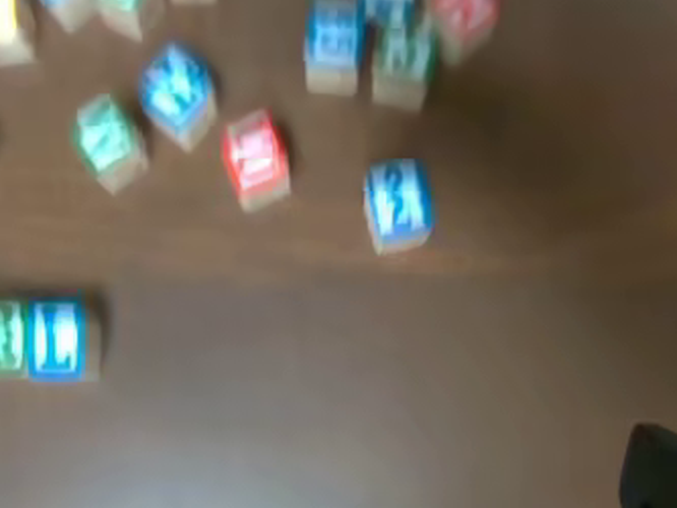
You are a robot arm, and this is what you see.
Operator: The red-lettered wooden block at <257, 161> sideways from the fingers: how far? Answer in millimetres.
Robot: 6 millimeters to the left.
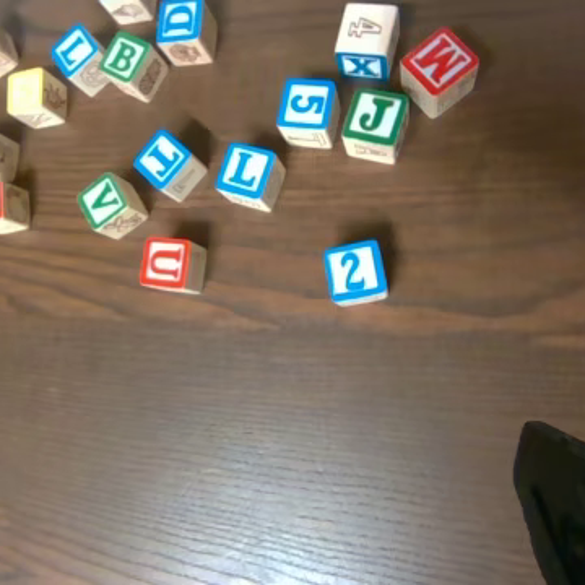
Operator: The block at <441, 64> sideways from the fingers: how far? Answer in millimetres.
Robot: 113 millimeters to the right.
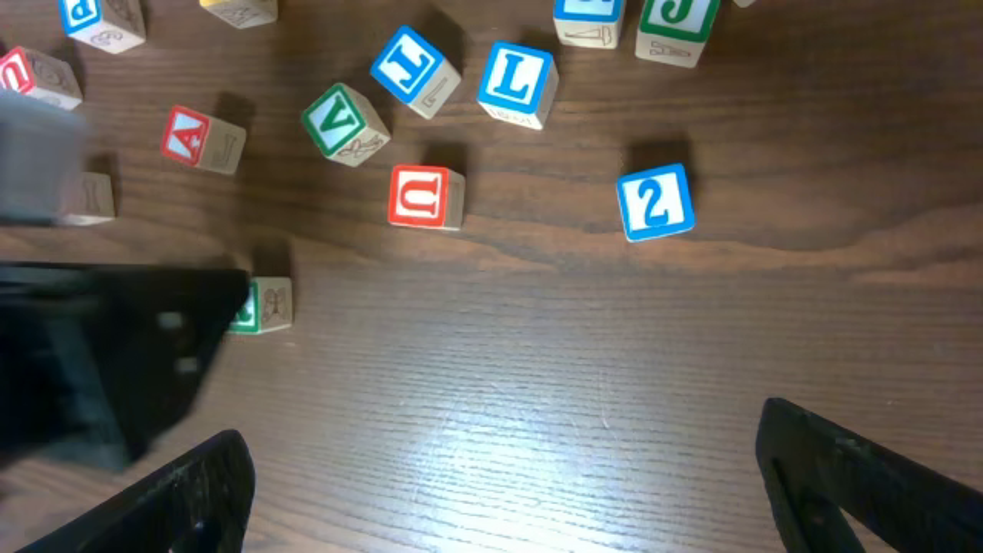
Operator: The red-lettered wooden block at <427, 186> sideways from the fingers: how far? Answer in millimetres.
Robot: 30 millimeters to the left.
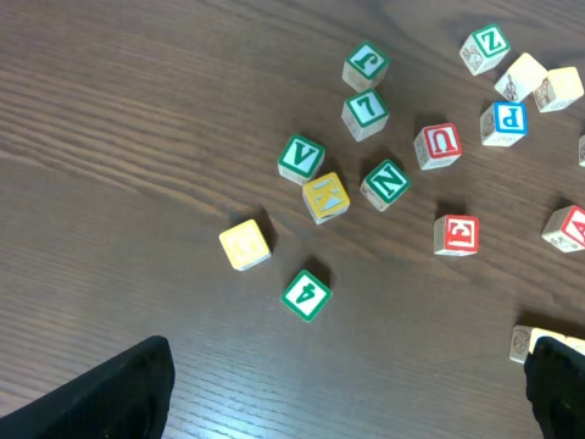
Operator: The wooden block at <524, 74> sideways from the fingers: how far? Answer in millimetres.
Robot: 163 millimeters to the right.
